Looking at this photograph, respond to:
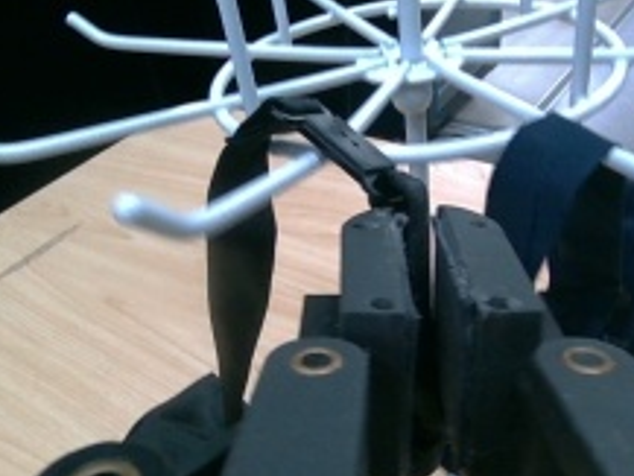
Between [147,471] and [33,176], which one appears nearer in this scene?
[147,471]

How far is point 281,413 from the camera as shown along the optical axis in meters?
0.063

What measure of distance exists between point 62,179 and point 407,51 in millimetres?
462

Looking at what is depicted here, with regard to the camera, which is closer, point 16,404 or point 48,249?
point 16,404

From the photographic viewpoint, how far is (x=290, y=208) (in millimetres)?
469

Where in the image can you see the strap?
(243,232)

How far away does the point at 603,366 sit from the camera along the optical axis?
0.068 metres

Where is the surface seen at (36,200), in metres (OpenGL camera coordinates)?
(-0.226, 0.031, -0.530)

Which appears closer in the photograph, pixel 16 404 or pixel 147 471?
pixel 147 471

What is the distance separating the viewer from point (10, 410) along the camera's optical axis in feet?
1.158

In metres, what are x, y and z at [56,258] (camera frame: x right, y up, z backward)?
(-0.182, -0.014, -0.461)

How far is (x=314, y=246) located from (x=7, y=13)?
0.854 meters

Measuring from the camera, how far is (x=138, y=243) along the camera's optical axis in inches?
18.11

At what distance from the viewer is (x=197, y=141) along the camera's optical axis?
0.573 metres

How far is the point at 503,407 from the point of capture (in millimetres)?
78

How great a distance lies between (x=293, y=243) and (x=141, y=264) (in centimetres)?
10.4

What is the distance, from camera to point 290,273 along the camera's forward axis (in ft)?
1.346

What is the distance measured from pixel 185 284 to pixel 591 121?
5.471 feet
